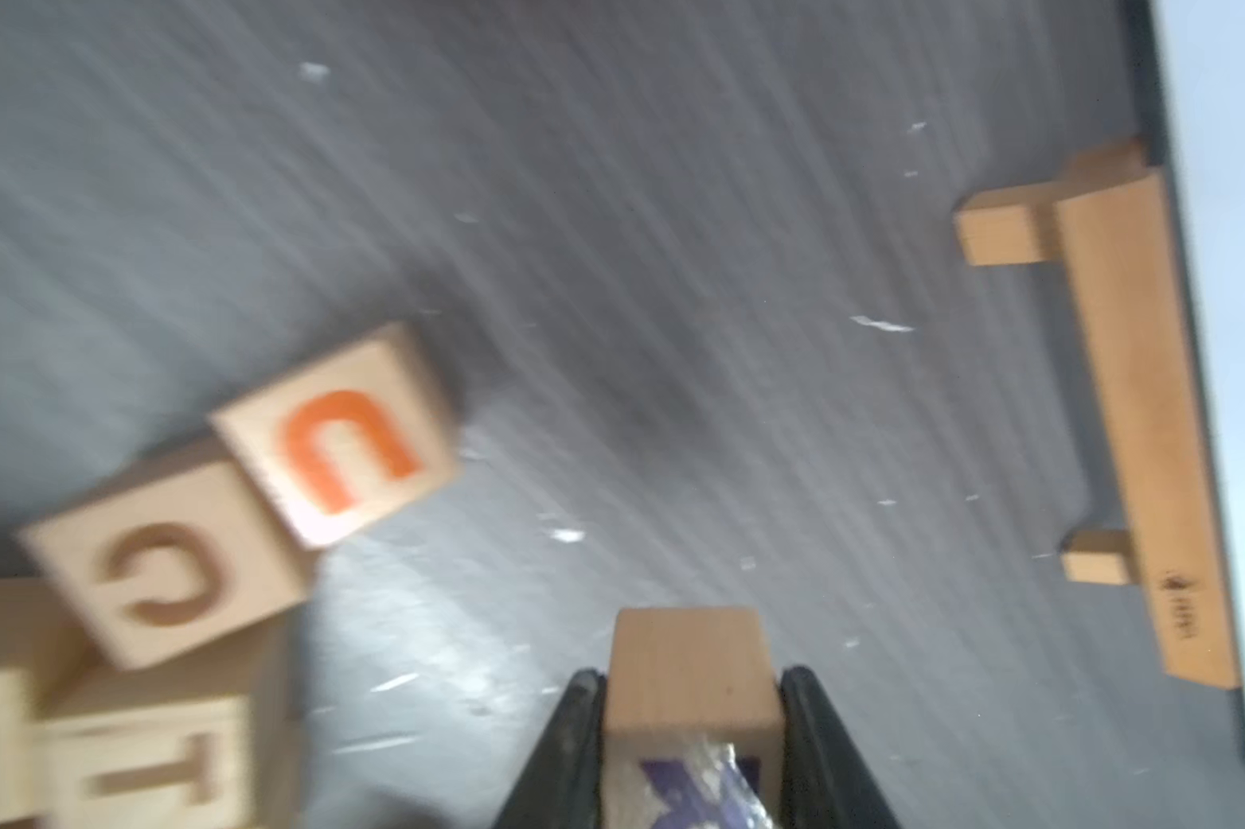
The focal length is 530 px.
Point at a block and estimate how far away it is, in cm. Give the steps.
Position in the image: (343, 439)
Opposite edges: (306, 365), (383, 516)
Apparent span = sqrt((383 - 306)**2 + (516 - 365)**2) = 169 px
Physical span ~ 3.0 cm
Depth = focal length * physical span / apparent span = 530 * 3.0 / 169 = 9.4 cm
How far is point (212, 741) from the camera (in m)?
0.10
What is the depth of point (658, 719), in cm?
7.6
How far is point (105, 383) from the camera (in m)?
0.11
